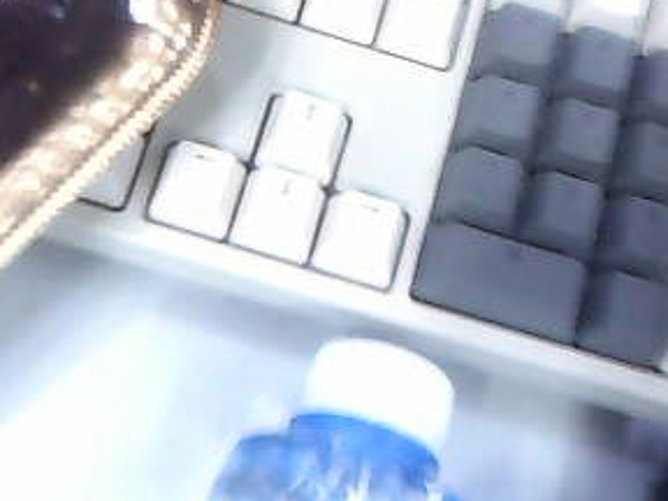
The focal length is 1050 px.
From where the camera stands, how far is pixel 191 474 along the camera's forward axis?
240 mm

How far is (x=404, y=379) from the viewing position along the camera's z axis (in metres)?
0.22

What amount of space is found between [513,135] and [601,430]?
0.253ft

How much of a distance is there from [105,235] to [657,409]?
130mm

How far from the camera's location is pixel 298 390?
25.3 cm

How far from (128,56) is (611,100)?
0.374 feet

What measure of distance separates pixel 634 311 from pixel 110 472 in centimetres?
12.3

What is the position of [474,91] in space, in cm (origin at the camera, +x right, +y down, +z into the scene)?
(3.3, -3.7, 24.6)

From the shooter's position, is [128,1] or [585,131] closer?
[128,1]

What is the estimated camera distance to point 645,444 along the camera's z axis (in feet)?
0.86

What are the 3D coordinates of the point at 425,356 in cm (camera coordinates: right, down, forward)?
(2.3, 2.6, 26.1)

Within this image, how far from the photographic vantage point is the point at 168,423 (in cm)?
24.4

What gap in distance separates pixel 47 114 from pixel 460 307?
9.6 cm

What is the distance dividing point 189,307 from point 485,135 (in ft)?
0.27

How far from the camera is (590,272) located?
241mm

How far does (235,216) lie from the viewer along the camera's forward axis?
23.4 centimetres

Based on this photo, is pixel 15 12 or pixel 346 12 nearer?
pixel 15 12

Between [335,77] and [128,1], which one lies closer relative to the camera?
[128,1]

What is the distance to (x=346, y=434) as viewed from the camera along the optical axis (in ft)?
0.68

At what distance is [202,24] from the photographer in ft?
0.69

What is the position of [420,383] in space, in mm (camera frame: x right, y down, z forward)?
(18, 28, 219)
